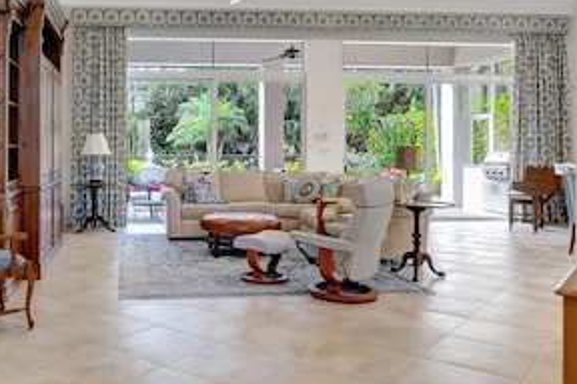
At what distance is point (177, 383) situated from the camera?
119 inches

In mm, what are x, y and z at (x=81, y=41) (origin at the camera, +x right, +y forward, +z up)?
(-2865, 7634, 2083)

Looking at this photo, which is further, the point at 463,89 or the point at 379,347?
the point at 463,89

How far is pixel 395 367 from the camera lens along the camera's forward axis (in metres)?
3.47

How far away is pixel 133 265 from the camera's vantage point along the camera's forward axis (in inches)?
224

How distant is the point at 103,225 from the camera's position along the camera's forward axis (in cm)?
792

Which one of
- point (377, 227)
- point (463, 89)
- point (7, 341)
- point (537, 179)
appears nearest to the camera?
point (7, 341)

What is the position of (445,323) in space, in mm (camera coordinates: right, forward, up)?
(1011, 4376, -862)

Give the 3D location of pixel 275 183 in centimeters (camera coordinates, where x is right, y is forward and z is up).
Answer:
(-22, 802, 14)

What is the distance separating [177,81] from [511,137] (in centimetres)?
512

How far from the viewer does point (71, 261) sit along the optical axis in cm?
577

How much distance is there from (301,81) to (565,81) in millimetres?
3977

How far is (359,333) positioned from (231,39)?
561 centimetres

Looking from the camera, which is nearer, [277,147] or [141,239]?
[141,239]

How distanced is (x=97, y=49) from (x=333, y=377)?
237 inches

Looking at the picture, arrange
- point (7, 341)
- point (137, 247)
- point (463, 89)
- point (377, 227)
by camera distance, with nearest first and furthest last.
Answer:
point (7, 341), point (377, 227), point (137, 247), point (463, 89)

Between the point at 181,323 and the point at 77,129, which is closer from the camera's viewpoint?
the point at 181,323

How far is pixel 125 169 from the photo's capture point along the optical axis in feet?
26.0

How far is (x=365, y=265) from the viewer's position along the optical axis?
4.74 meters

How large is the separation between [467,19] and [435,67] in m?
1.32

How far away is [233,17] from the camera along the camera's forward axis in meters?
8.15

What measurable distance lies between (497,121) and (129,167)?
605 cm

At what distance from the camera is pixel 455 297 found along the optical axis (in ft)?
16.8
